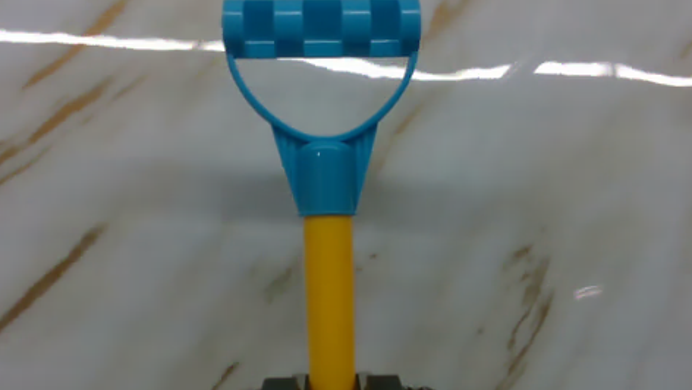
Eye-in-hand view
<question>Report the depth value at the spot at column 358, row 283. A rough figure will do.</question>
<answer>Estimated at 31cm.</answer>
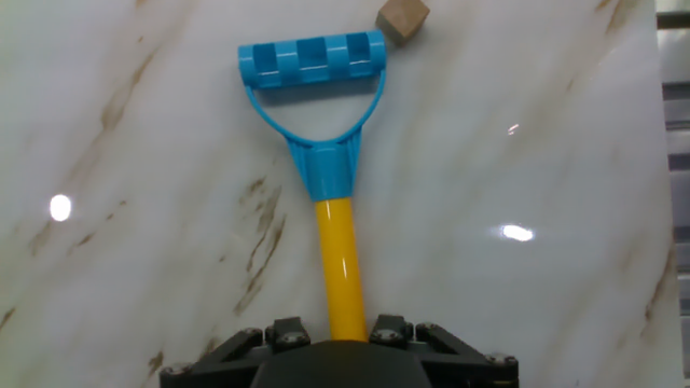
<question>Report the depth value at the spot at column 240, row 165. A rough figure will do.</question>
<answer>Estimated at 26cm.</answer>
